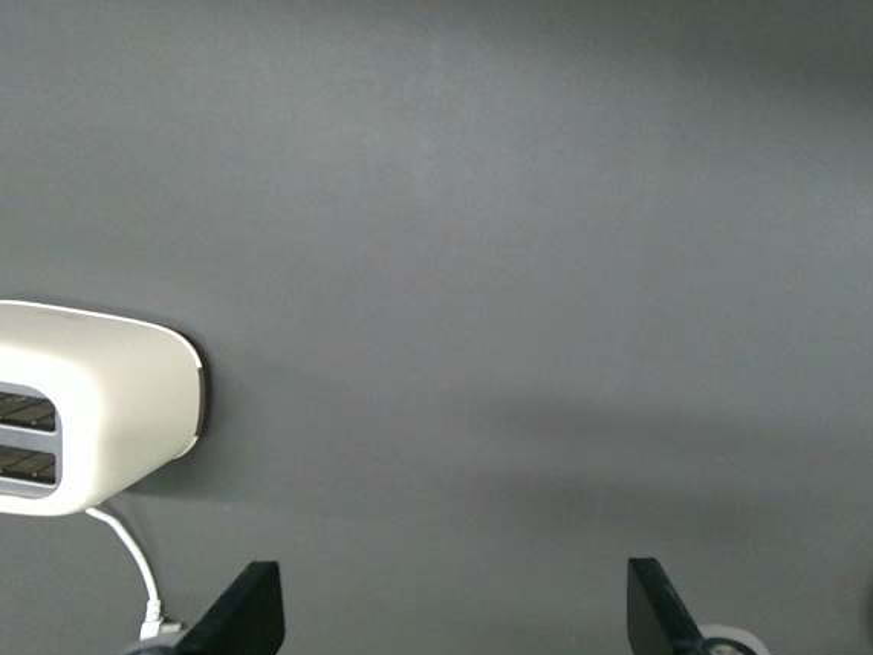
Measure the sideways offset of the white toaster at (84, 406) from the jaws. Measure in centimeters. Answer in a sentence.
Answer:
To be in line with the white toaster at (84, 406), the fingertips should slide 28.5 cm left.
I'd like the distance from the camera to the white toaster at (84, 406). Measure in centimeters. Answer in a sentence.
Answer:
The camera is separated from the white toaster at (84, 406) by 42.3 cm.
